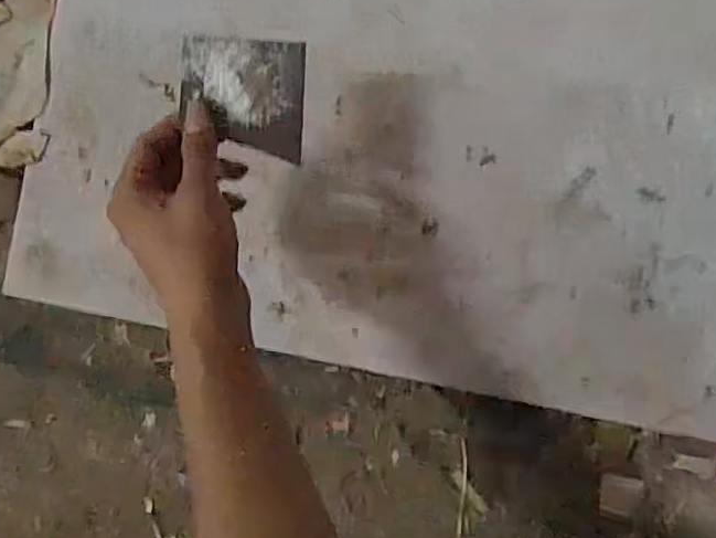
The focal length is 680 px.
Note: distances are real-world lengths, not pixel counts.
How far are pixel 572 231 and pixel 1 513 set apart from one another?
19.48 inches

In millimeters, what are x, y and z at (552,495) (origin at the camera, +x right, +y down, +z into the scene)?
(132, 154, 498)

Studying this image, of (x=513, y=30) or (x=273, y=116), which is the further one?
(x=513, y=30)

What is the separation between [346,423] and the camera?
1.652 ft

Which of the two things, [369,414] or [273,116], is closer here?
[273,116]

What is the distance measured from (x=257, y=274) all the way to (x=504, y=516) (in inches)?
9.45

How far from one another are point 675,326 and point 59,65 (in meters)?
0.483

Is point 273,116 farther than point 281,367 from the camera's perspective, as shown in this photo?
No

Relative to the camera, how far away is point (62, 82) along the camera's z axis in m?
0.498

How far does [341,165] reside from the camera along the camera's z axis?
47.9 cm

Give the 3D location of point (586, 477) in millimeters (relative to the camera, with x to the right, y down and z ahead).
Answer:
(154, 140, 495)

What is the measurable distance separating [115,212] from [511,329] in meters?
0.277

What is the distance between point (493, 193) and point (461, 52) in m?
0.104

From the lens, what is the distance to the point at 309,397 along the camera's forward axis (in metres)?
0.498

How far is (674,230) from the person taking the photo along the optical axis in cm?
47.0

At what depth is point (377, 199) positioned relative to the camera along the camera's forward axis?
47.9 cm

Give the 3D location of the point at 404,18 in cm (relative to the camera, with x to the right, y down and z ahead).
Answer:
(3.4, -18.4, 48.7)

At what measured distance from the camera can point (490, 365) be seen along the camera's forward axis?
1.608 ft

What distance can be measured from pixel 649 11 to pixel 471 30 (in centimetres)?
11.9

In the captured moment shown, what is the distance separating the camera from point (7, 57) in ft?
1.653

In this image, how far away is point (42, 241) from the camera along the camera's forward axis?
0.500m
